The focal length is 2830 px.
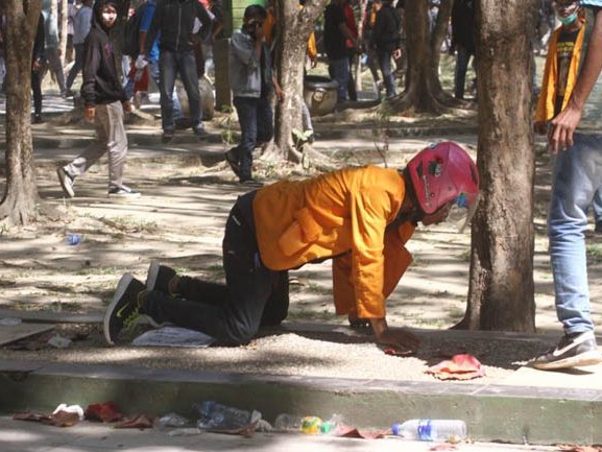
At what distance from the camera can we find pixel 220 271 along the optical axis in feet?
63.6

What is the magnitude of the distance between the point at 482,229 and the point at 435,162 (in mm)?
1245

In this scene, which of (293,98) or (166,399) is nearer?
(166,399)

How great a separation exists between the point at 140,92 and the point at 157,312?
31.6 meters

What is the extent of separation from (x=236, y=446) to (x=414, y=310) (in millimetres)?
6244

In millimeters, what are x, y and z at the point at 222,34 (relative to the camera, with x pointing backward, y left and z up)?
(-45714, 1265, 3087)

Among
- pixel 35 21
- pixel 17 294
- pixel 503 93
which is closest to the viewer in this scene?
pixel 503 93

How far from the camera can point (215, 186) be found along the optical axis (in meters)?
29.3

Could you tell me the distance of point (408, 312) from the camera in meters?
17.2

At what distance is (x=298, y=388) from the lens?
11.6m

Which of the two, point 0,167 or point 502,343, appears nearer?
point 502,343

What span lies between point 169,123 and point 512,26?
2144 centimetres

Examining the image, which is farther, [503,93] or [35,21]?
[35,21]

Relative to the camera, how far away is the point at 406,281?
63.1ft

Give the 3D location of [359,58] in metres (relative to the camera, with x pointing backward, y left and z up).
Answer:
(-54.51, -1.13, 3.22)

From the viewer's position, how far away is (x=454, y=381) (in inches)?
464

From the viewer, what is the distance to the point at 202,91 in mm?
38588

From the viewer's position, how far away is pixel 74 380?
1226cm

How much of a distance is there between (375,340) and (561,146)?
212cm

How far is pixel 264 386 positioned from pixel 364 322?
7.52ft

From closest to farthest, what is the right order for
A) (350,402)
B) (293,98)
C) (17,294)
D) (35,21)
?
(350,402), (17,294), (35,21), (293,98)

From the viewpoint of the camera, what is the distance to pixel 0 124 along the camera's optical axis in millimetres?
39451

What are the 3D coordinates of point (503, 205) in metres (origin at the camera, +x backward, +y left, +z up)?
(-13.75, -0.98, 0.10)
